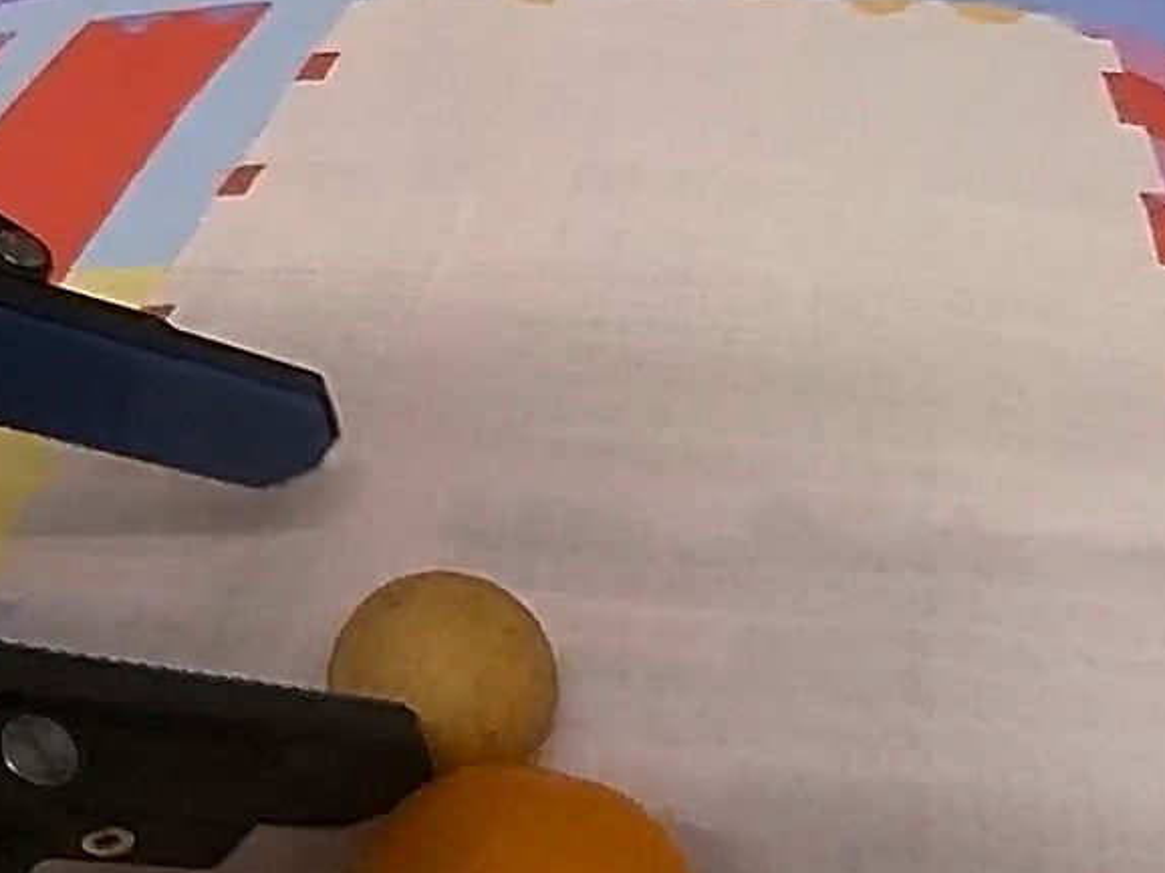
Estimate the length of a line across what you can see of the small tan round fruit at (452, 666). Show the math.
Physical size ~ 2.7 cm
Opposite edges: (365, 597), (547, 741)
Size in the image = sqrt((547 - 365)**2 + (741 - 597)**2) = 232 px
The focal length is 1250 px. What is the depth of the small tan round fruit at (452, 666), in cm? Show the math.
Depth = focal length * physical size / size in the image = 1250 * 2.7 / 232 = 14.5 cm
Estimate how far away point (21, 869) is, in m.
0.095
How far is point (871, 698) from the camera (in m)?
0.156
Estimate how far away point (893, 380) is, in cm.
19.0
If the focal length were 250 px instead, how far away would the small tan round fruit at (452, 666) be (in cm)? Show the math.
Depth = focal length * physical size / size in the image = 250 * 2.7 / 232 = 2.9 cm
